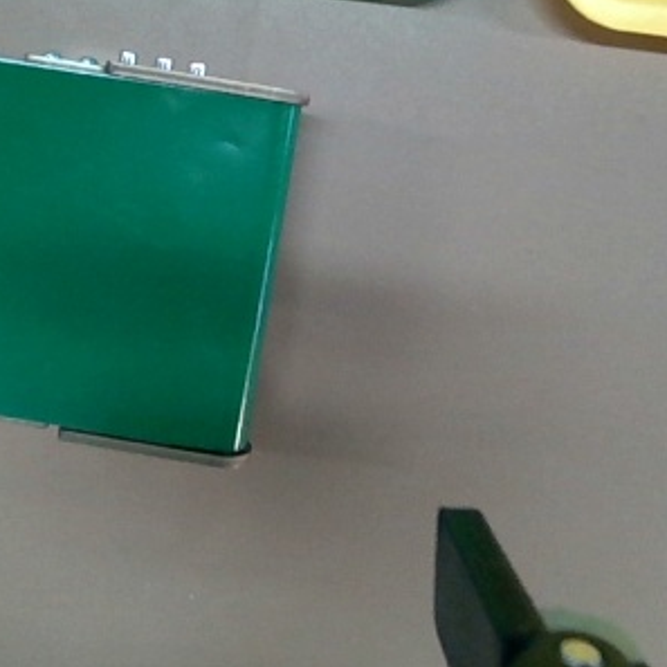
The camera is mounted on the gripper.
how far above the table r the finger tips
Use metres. 0.265
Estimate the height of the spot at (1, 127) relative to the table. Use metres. 0.072
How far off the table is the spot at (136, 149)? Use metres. 0.071
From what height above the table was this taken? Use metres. 0.418
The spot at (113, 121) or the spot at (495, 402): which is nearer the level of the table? spot at (495, 402)
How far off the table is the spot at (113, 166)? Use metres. 0.071
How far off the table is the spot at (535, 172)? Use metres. 0.000
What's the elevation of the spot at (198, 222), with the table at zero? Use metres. 0.070
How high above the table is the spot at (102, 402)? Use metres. 0.072
